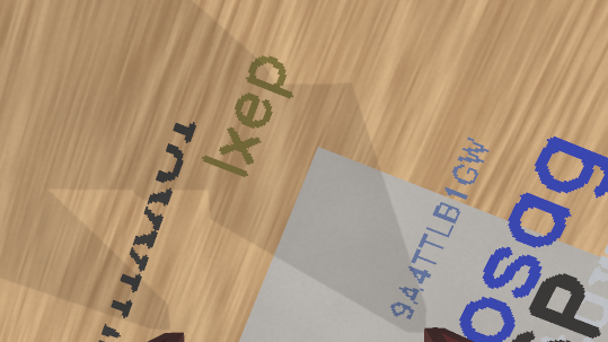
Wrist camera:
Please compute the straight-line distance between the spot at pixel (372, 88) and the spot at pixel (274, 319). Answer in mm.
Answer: 55mm
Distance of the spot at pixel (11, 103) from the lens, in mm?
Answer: 136mm
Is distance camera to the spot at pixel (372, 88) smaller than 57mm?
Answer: no
